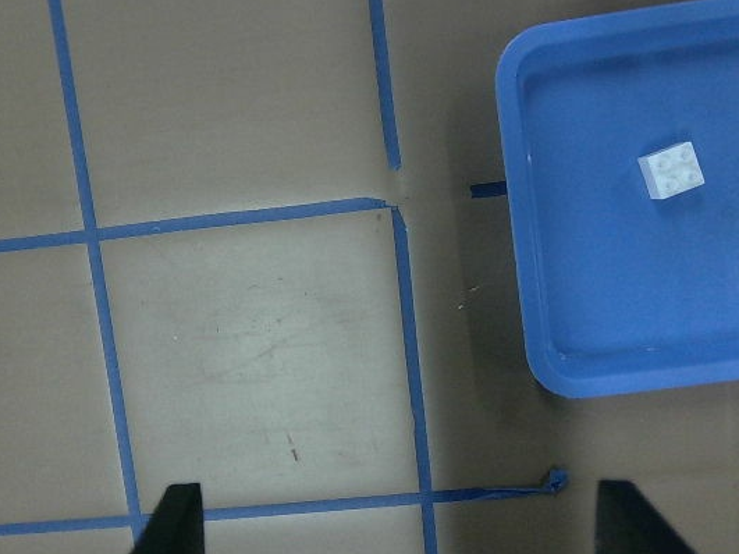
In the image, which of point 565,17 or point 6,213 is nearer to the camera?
point 565,17

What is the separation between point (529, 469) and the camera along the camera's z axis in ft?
1.705

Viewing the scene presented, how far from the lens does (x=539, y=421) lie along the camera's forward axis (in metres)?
0.513

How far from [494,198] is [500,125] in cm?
6.0

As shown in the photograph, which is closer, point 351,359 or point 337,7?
point 337,7

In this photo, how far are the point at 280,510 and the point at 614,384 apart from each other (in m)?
0.280

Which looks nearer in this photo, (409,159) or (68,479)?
(409,159)

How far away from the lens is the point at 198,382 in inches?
20.35

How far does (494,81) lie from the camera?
0.447 m

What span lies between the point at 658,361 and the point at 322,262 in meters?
0.261

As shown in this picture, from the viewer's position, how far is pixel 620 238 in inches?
19.26

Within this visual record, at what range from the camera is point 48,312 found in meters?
0.512

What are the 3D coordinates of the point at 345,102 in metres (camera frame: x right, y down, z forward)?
(-0.018, -0.131, 0.481)

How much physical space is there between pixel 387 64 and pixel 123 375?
0.321 m

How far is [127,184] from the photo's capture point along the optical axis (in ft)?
1.625

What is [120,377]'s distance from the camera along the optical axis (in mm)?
518

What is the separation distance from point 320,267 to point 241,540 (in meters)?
0.237

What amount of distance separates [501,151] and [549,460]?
0.245 m

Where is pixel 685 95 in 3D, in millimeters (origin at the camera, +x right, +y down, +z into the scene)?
(230, -132, 472)

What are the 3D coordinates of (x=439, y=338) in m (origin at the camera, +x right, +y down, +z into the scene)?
(0.054, 0.048, 0.506)

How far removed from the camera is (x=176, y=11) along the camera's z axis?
47.5cm
